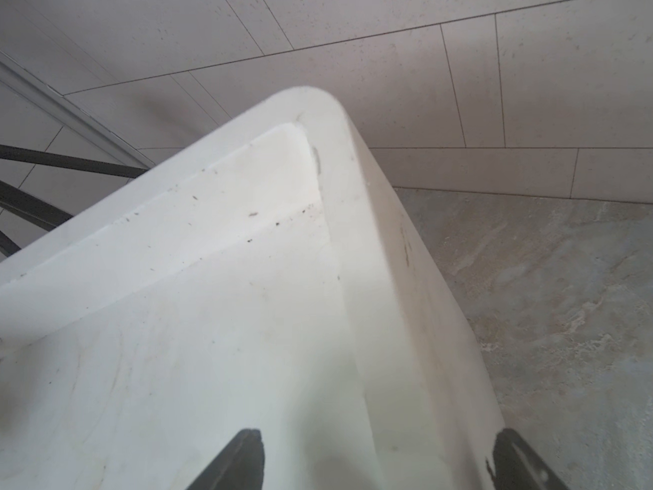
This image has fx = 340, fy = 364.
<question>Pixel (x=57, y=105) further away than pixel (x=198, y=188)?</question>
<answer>Yes.</answer>
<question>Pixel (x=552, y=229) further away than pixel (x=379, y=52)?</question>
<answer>Yes.</answer>
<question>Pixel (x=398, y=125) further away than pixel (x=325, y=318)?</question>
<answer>Yes.</answer>
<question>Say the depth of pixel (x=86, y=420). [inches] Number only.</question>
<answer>6.6</answer>
